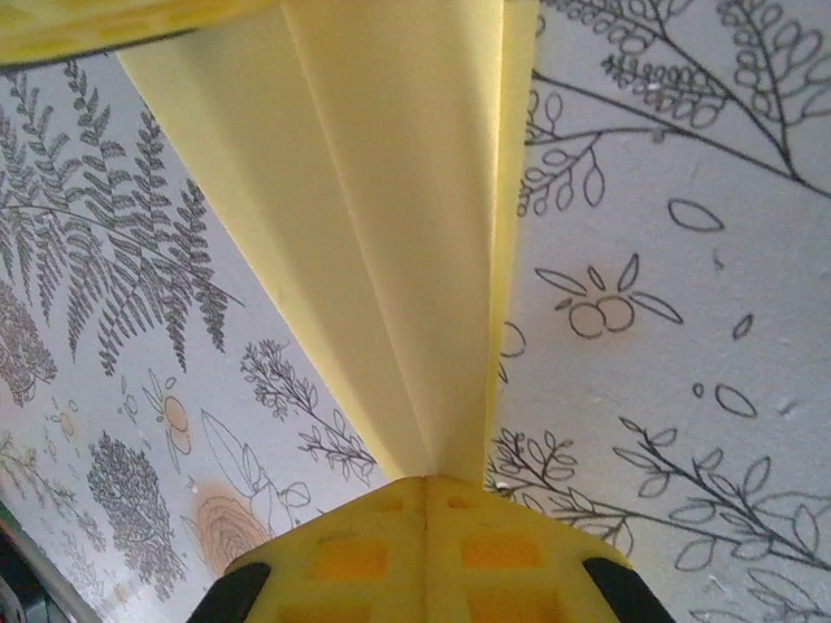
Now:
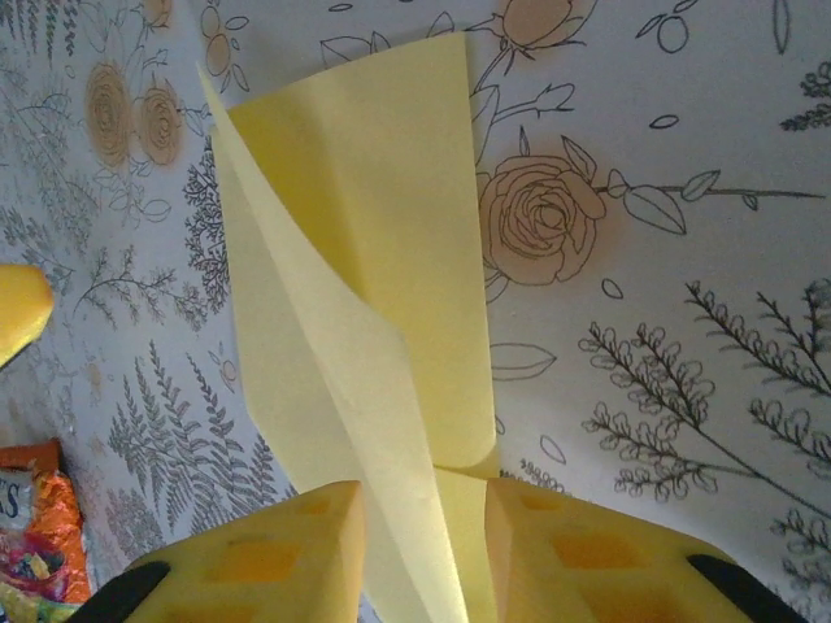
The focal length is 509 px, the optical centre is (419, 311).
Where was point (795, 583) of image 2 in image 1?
out of view
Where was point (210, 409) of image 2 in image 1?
[79, 103]
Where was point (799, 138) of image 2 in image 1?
out of view
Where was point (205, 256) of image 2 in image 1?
out of view
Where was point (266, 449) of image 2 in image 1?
[155, 135]
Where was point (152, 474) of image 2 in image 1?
[18, 246]
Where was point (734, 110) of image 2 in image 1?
out of view
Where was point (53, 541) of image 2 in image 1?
out of view
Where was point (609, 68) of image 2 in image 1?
out of view
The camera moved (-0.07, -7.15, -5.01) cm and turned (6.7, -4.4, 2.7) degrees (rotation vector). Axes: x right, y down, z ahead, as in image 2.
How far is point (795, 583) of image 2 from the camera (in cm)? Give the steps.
In image 1: out of view, so can't triangulate
Estimated depth: about 8.5 cm
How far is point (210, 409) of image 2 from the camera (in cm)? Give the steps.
In image 1: (79, 103)
Lens distortion: small
Without the rotation = (79, 103) rotated by (-6.7, 4.4, -2.7) degrees = (137, 191)
Shift in y = 191 - 409 = -218 px
Pixels from centre = 191 - 311 = -120 px
Depth = (focal length * move down - pixels from centre * move ahead) / shift = (509 * (-7.15) - (-120) * (-5.01)) / (-218) = (-3639.35 - 601.2) / (-218) = -4240.55 / (-218) = 19.5 cm
